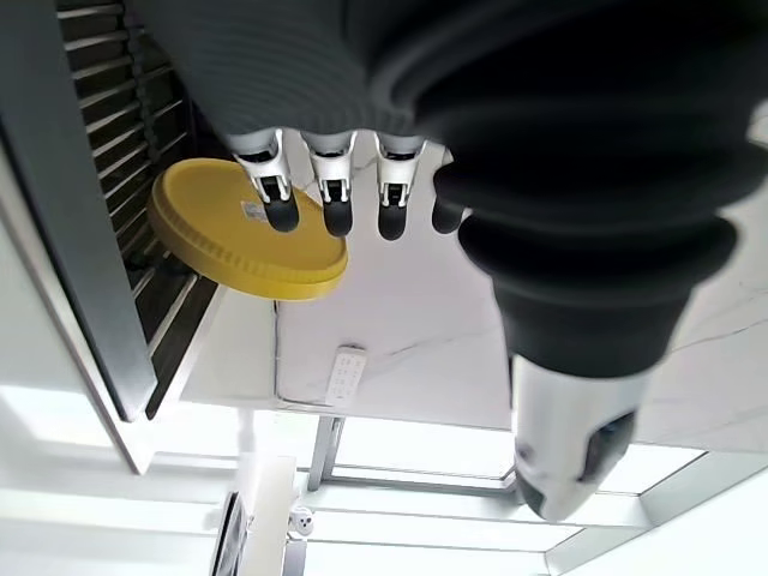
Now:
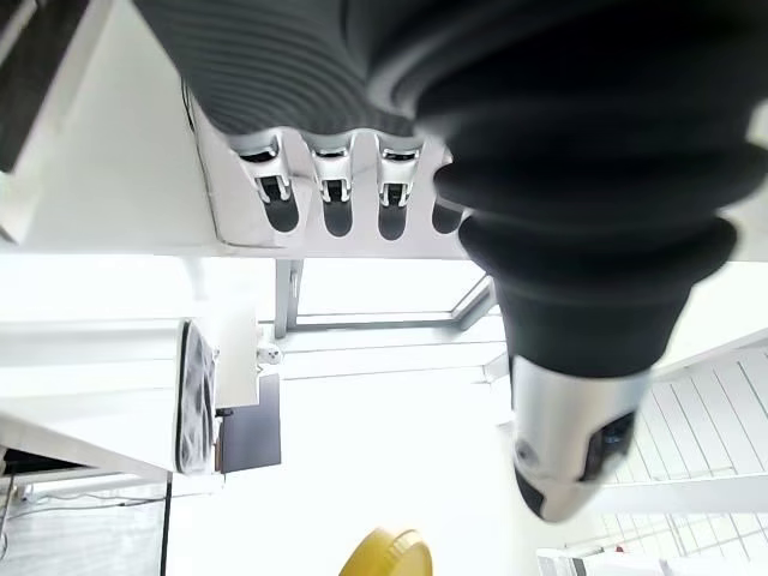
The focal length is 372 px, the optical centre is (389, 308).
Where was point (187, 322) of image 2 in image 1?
[234, 494]
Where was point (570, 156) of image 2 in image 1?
on the gripper
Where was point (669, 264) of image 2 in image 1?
on the gripper
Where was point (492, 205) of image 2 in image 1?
on the gripper
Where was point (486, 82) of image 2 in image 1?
on the gripper
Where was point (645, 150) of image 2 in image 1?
on the gripper
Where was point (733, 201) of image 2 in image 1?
on the gripper
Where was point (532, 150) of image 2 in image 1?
on the gripper
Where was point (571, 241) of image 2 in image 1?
on the gripper
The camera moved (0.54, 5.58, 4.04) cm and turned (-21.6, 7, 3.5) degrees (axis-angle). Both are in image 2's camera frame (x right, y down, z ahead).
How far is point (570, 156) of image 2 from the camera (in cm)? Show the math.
Match in image 1: it moves with the camera, so can't triangulate
Estimated depth ≈ 5.2 cm
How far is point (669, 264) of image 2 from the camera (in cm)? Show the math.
Match in image 1: it moves with the camera, so can't triangulate
Estimated depth ≈ 5.5 cm
